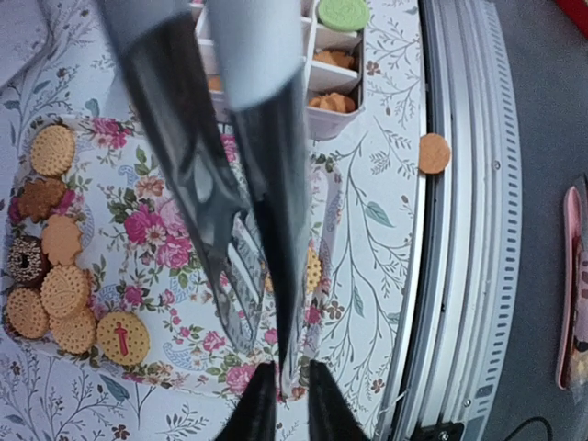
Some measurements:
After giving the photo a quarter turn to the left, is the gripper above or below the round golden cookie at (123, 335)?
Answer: above
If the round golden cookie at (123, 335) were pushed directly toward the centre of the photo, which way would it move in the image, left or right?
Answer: right
